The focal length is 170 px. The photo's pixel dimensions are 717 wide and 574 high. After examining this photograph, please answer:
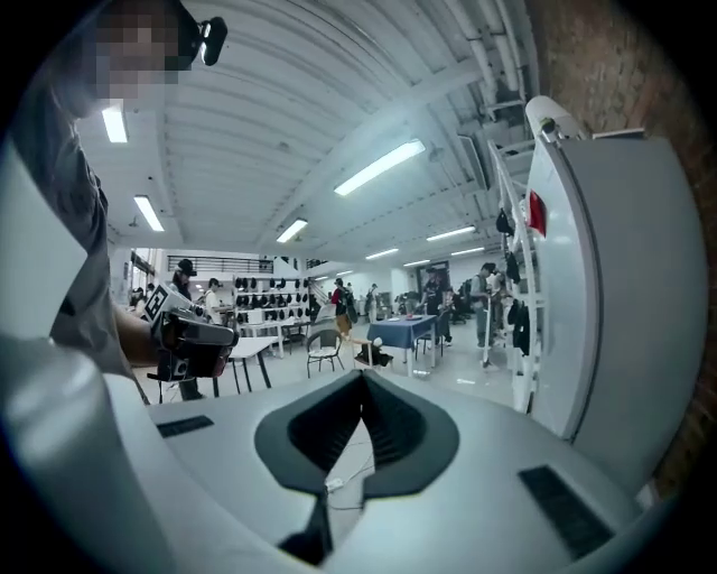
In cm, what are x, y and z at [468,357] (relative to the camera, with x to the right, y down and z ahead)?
(167.9, 111.6, 235.4)

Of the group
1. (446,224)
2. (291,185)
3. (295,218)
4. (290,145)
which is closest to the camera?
(290,145)

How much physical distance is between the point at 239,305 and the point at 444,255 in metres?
5.307

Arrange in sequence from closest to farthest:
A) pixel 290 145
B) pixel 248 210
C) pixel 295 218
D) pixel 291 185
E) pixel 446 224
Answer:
pixel 290 145
pixel 291 185
pixel 248 210
pixel 295 218
pixel 446 224

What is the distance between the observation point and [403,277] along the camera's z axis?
431.7cm

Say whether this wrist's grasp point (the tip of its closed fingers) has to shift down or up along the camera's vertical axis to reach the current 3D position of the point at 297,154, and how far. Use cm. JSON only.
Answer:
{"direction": "up", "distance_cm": 166.6}

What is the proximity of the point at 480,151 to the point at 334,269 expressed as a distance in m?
4.097

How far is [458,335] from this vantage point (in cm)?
357.8

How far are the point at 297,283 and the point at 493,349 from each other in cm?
474.7

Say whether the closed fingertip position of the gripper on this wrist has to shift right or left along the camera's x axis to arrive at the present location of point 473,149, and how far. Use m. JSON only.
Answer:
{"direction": "right", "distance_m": 1.174}

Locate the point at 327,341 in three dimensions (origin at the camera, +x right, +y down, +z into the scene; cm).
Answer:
(-54.3, 81.2, 245.1)

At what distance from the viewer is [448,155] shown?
70.57 inches

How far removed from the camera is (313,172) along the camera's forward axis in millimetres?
1987

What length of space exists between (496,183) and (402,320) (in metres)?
2.435

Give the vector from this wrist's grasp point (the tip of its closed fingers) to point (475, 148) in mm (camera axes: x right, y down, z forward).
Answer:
(1192, -1528, 1196)

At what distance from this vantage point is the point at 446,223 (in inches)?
160.61

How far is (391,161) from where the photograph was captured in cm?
151.5

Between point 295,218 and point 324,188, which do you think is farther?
point 295,218

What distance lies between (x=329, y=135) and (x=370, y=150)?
0.536 m

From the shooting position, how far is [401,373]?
2.190 meters

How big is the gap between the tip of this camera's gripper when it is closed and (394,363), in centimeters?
276.9

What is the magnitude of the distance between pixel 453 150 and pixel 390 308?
3.444m

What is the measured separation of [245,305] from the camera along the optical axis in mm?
3536

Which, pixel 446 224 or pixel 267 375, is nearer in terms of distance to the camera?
pixel 267 375

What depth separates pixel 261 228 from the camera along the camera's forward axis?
135.45 inches

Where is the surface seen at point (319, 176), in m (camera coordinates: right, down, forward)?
(-0.559, -1.409, 1.898)

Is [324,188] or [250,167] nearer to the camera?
[250,167]
